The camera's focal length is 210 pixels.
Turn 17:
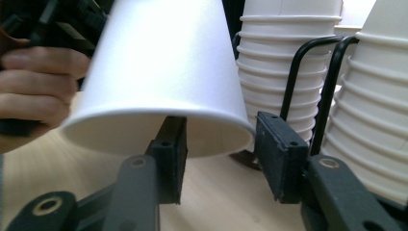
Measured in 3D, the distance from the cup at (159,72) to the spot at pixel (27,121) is 15 centimeters.
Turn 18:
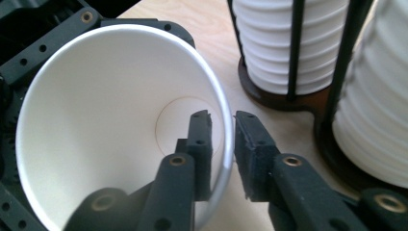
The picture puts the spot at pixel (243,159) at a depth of 8 centimeters.
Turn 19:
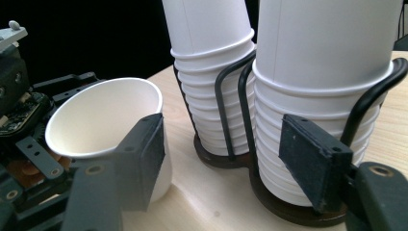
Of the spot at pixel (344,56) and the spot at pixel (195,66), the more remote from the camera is the spot at pixel (195,66).
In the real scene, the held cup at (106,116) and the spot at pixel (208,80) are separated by 11 centimeters, point to point.
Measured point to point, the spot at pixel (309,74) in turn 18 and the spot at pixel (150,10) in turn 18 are 32 centimeters apart.
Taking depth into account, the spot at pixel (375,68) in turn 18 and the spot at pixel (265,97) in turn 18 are 10 centimeters apart.
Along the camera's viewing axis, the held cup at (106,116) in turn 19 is 20 centimeters out.
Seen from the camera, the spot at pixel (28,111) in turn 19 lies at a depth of 16 centimeters.
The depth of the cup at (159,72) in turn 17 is 8 centimeters.
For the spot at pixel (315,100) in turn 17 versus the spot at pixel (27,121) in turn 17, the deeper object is the spot at pixel (315,100) in turn 17.
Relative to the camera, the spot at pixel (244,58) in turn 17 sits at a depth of 20 centimeters.
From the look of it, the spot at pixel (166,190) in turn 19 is 24 centimeters from the camera.
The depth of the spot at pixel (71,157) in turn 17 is 23 centimeters.
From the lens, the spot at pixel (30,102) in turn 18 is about 8 centimeters away.
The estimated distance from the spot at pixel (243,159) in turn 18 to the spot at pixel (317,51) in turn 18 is 11 centimeters.
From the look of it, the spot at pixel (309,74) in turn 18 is 16 centimeters from the camera.
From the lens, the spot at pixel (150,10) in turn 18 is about 38 centimeters away.
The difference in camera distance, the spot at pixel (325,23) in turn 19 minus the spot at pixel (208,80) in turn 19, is -9 centimeters.
